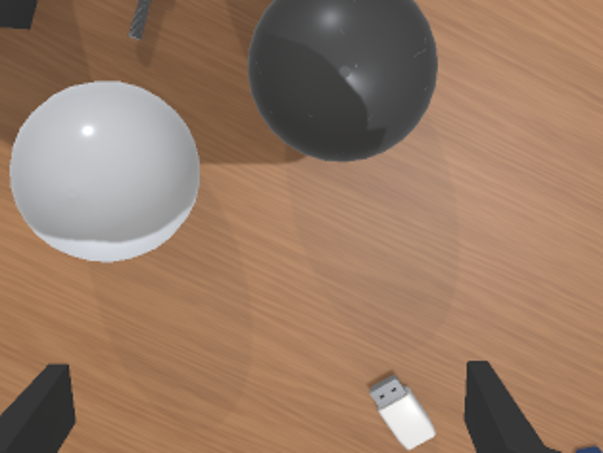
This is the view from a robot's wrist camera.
**Camera distance of the ball at (104, 171)?**
Roughly 18.8 cm from the viewpoint.

**i need the depth for point (313, 183)**
Its depth is about 25.2 cm.

**Find the real distance, not the image one, between the plug at (402, 413) and the ball at (104, 171).**
Approximately 17.1 cm.

**Estimate the distance from the camera to the plug at (402, 413).**
27.3 cm, roughly.

**Quick one: depth of point (91, 327)?**
27.6 cm.

**I want to know how far point (386, 20) is from the camera.**
Estimated at 17.5 cm.

**Is point (171, 371) more distant from the camera than 57 cm?**
no

